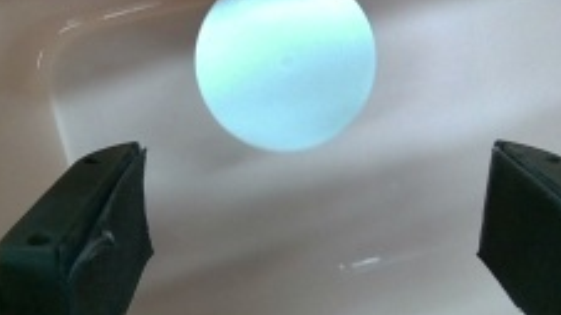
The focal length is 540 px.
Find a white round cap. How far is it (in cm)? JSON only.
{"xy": [286, 60], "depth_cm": 11.7}
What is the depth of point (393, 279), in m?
0.19
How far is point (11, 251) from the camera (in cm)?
6.8
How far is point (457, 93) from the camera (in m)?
0.18
